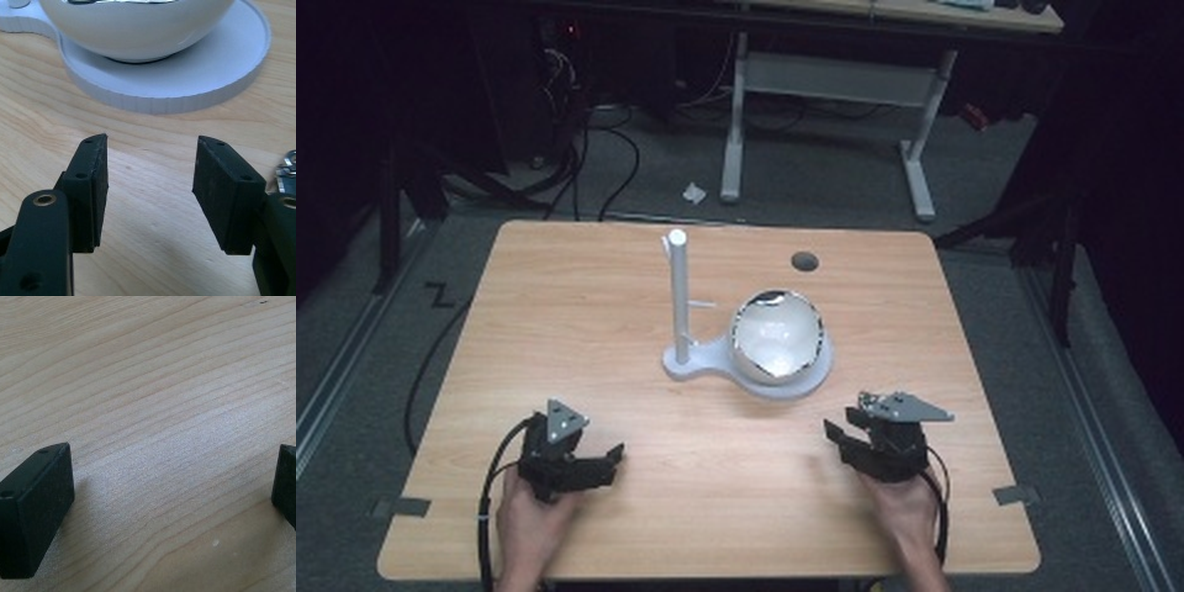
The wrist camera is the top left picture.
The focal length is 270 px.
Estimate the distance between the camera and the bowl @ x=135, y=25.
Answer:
0.141 meters
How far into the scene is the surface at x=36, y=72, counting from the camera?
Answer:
0.211 meters
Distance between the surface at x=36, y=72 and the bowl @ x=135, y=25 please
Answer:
0.109 meters
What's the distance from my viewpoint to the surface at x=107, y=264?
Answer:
0.128 meters
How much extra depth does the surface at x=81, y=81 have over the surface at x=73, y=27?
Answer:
0.038 meters
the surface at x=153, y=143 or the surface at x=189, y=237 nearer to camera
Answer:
the surface at x=189, y=237
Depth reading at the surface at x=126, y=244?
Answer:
0.133 meters
